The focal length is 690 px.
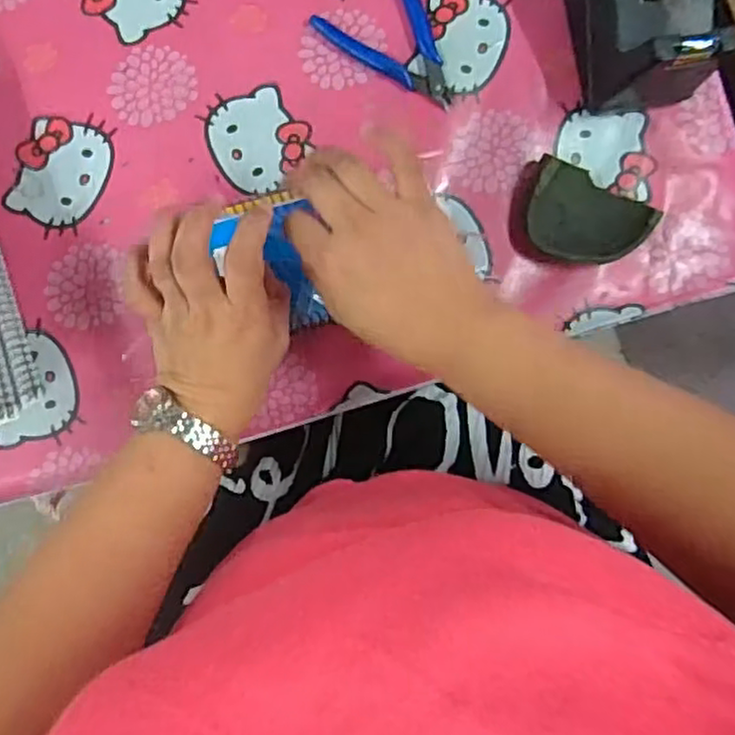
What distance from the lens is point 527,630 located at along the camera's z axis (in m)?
0.237

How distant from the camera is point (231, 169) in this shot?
1.633ft

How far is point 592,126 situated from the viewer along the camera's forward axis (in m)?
0.528

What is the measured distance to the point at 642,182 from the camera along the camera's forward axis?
52.9 cm

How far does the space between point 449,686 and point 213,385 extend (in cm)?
21.7

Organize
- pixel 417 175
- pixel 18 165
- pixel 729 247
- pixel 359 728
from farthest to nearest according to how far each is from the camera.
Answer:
1. pixel 729 247
2. pixel 18 165
3. pixel 417 175
4. pixel 359 728

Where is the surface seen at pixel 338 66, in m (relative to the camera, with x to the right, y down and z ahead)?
(-0.024, -0.234, 0.502)

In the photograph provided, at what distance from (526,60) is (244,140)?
22.6 cm

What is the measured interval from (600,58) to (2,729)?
1.740 ft

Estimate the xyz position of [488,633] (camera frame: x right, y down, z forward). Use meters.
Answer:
(0.036, 0.081, 0.241)

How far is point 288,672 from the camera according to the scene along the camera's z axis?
252 millimetres

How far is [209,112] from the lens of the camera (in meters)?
0.494

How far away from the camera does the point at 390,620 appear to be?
0.839ft

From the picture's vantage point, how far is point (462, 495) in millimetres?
404

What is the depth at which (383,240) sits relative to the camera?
1.219 ft

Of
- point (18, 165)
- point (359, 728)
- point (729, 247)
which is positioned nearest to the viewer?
point (359, 728)

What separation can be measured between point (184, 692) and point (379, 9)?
0.469 metres

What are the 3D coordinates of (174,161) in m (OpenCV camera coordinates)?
(-0.148, -0.158, 0.491)

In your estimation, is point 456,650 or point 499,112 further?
point 499,112

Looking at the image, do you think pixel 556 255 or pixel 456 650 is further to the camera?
pixel 556 255

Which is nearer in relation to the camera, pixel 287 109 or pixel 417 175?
pixel 417 175

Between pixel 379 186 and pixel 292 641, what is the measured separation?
230 millimetres

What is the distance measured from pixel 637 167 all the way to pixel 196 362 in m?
0.363
